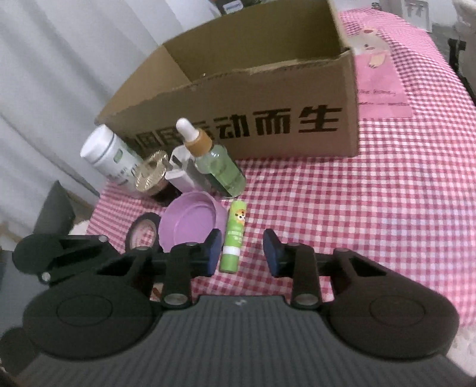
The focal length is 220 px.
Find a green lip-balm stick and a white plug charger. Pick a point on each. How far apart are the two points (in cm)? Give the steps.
Green lip-balm stick: pixel (233, 241), depth: about 18.8 cm
White plug charger: pixel (181, 173), depth: about 21.2 cm
Gap across the image: about 7.9 cm
Depth gap = 21.2 - 18.8 = 2.4 cm
Straight-line distance = sqrt(gap across the image^2 + depth gap^2) = sqrt(7.9^2 + 2.4^2) = 8.3 cm
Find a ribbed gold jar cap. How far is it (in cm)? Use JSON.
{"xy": [150, 174], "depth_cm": 24.0}
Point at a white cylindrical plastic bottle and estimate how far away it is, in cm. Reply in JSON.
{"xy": [107, 155], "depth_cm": 23.3}
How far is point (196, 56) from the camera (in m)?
0.364
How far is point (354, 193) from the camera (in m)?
0.177
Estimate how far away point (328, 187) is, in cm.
19.2
